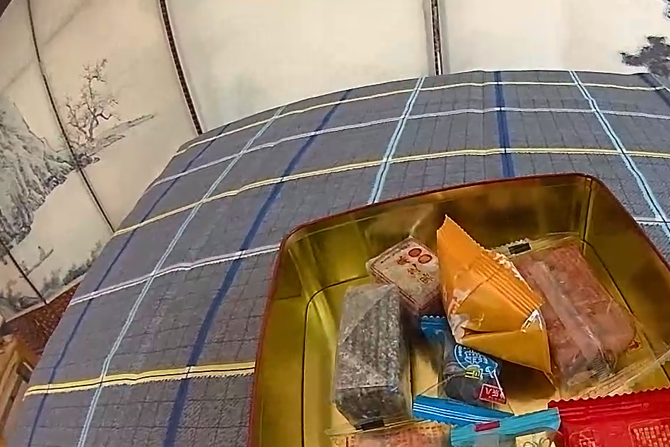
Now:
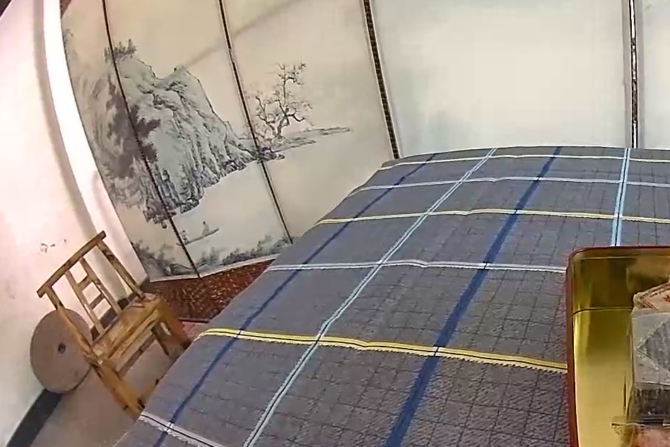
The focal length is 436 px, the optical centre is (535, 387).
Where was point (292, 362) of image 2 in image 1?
[85, 412]
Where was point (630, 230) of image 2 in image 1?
[396, 174]
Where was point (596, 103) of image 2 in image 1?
[397, 36]
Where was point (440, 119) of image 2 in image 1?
[239, 83]
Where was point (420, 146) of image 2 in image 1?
[219, 118]
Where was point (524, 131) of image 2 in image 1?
[322, 78]
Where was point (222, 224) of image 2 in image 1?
[55, 244]
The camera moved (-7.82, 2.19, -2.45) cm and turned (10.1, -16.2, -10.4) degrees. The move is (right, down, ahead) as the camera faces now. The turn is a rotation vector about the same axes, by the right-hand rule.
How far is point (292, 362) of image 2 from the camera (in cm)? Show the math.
Same point in image 1: (85, 412)
Lens distortion: too large to triangulate
Depth ~ 28.3 cm
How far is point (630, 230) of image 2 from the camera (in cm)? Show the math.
Same point in image 1: (396, 174)
Lens distortion: too large to triangulate
Depth ~ 37.7 cm
